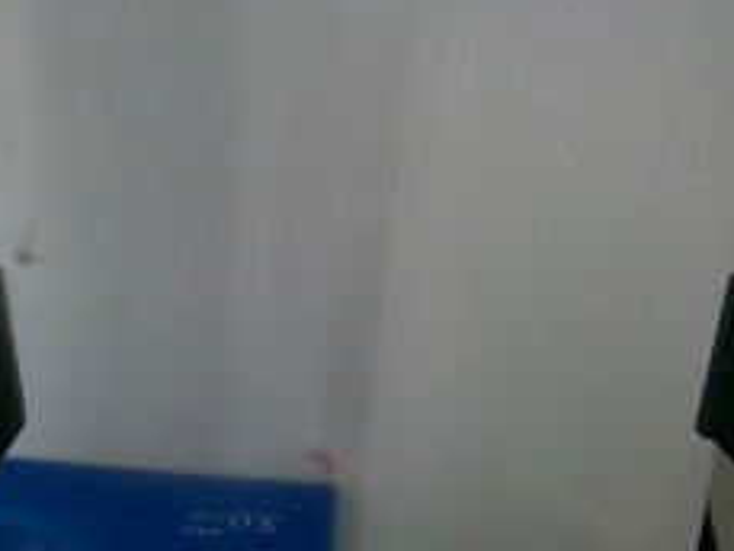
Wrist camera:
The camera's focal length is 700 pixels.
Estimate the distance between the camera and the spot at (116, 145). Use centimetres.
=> 23.6 cm.
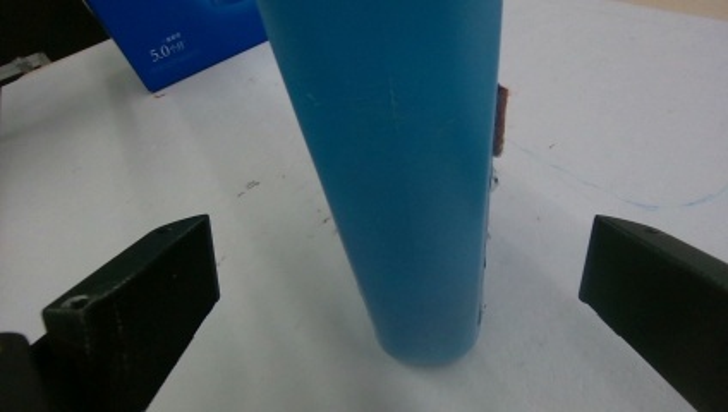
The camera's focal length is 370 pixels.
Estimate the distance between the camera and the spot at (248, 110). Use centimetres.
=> 30.9 cm.
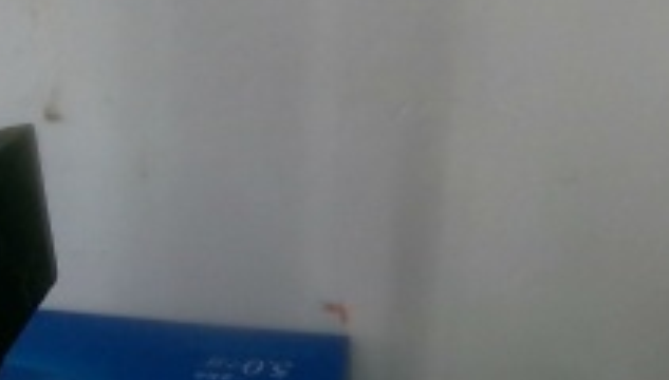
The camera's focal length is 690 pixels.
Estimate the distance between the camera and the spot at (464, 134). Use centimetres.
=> 25.2 cm.
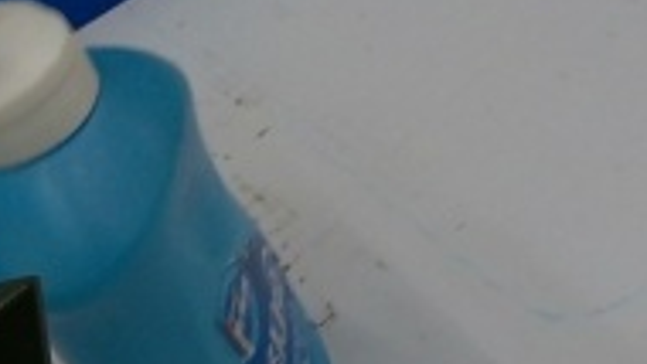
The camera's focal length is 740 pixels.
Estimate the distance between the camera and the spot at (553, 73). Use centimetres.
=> 37.6 cm.
